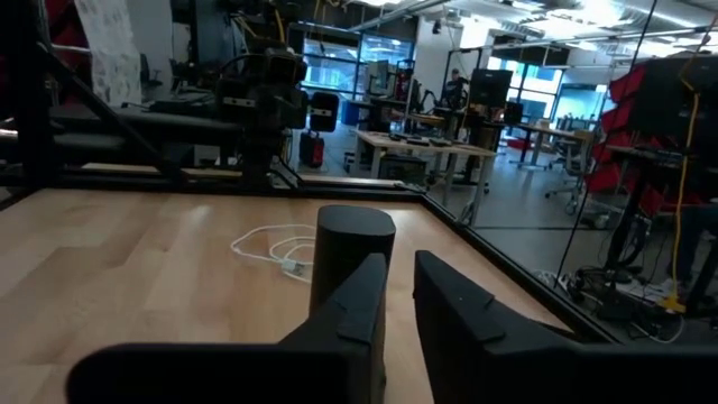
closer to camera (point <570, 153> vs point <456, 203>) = Point <456, 203>.
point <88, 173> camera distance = 0.68 metres.
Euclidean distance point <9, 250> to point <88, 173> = 0.30 metres.
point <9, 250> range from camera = 0.43 metres.
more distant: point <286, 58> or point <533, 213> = Point <533, 213>.
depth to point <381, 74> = 5.06 metres.
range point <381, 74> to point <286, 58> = 4.79 metres.
